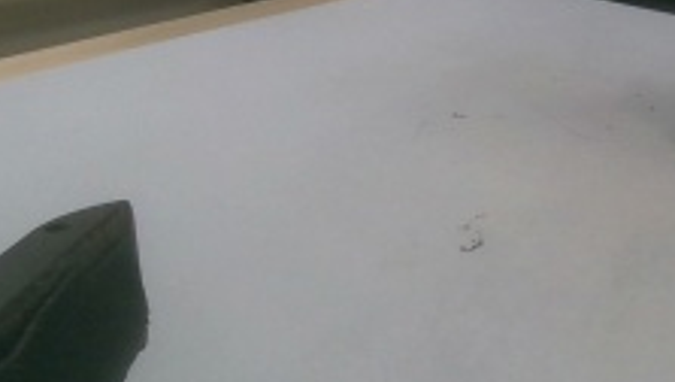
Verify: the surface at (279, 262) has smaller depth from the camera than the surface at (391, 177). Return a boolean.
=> True
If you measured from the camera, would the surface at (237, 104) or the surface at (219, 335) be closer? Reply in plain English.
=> The surface at (219, 335) is nearer.
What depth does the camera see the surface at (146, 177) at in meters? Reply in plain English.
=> 0.313 m, roughly.
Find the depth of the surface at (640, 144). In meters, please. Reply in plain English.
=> Roughly 0.354 m.
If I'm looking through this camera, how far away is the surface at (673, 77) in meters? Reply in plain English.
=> The surface at (673, 77) sits about 0.445 m away.
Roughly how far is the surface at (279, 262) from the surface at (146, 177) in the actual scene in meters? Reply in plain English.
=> The distance is about 0.092 m.
